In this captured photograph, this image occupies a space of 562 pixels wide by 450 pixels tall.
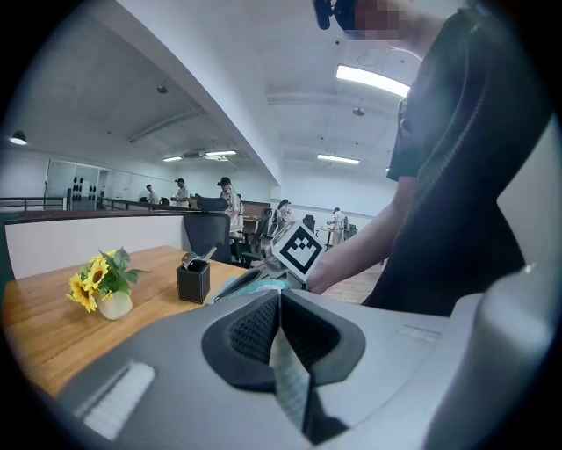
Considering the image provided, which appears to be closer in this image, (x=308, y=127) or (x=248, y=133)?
(x=248, y=133)

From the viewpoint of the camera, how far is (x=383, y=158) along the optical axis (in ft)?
9.53

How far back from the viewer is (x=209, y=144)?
3.64 m

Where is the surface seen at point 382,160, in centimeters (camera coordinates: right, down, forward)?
(288.0, -181.1, 299.6)

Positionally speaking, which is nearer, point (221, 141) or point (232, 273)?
point (232, 273)

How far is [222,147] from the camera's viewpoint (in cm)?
375.5

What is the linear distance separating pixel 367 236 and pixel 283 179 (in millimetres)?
4310

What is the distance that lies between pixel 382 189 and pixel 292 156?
3.18m

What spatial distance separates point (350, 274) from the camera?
23.1 cm

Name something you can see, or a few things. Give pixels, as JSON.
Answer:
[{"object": "grey ribbed strip", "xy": [290, 377]}]

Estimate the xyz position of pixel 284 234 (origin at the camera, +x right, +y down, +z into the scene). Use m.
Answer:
(0.005, 0.015, 0.203)

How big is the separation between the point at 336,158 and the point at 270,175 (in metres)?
1.81

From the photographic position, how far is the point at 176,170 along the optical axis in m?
4.40

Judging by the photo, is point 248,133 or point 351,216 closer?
point 248,133

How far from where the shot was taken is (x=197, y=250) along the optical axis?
98.1cm

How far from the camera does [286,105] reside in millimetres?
2022

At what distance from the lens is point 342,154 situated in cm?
332.0

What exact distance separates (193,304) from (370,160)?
457.7 cm
